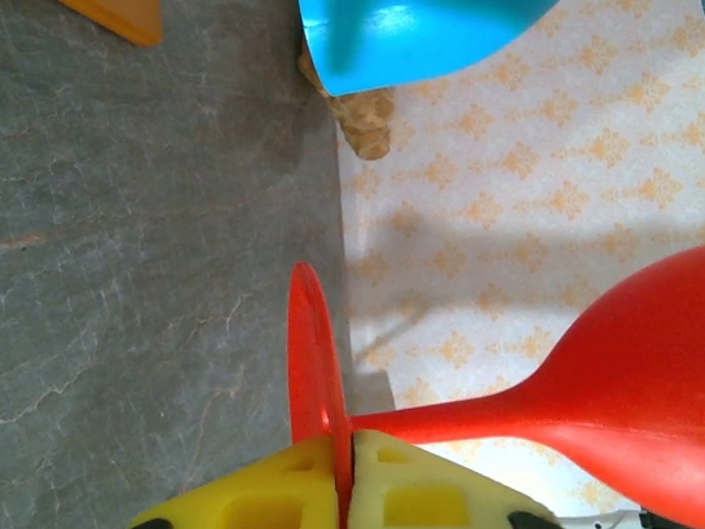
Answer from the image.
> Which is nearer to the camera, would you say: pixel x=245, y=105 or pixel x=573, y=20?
Pixel x=245, y=105 is nearer.
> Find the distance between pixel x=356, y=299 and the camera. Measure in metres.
About 0.852 m from the camera.
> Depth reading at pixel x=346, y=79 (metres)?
0.218 m or so.
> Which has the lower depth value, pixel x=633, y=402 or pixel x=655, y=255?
I'd say pixel x=633, y=402.
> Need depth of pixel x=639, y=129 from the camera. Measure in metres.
Depth: 0.743 m.
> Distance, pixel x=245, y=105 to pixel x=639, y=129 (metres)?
Around 0.573 m, point to point.
